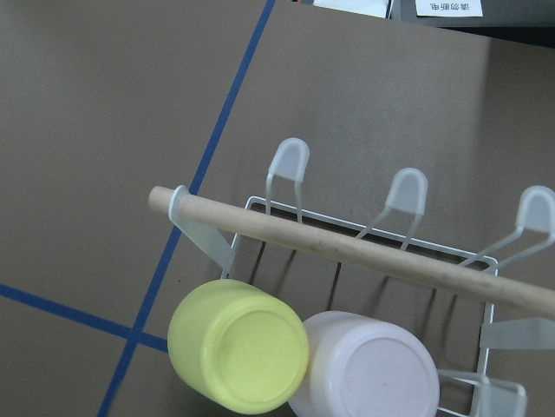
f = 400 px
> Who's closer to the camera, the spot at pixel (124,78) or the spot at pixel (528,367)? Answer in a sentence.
The closer one is the spot at pixel (528,367).
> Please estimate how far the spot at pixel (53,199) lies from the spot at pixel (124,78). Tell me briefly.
Around 15.4cm.
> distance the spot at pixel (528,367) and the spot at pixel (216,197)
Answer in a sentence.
My estimate is 30.9cm.
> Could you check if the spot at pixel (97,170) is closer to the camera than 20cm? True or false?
False.
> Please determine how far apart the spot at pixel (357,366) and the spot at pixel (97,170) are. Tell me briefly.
About 33.9cm, straight-line.
